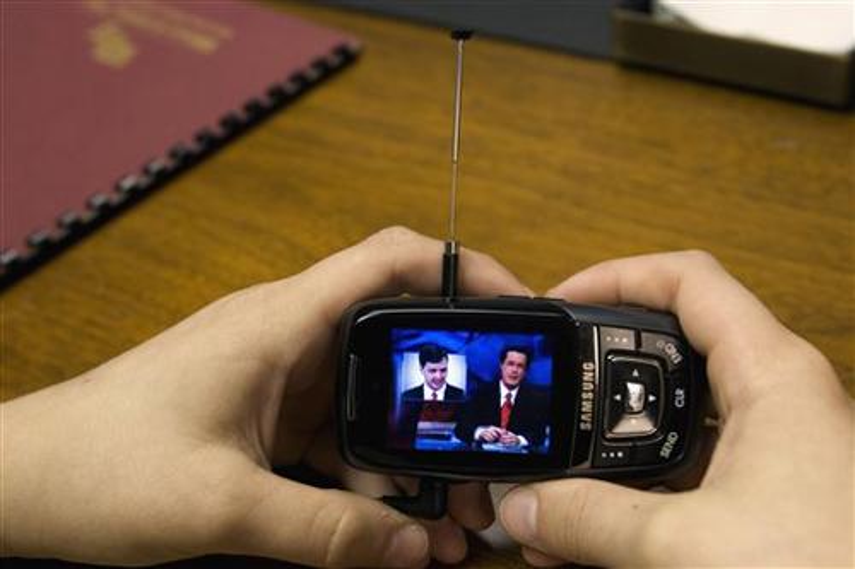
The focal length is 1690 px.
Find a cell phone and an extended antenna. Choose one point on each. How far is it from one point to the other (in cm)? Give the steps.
Cell phone: at (542, 373), depth ≈ 45.6 cm
Extended antenna: at (450, 241), depth ≈ 48.9 cm
Difference across the image ≈ 4.4 cm
Depth difference = 48.9 - 45.6 = 3.3 cm
Straight-line distance = √(difference across the image² + depth difference²) = √(4.4² + 3.3²) = 5.5 cm
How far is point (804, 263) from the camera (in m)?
0.557
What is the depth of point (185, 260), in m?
0.575
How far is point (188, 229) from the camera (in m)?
0.590
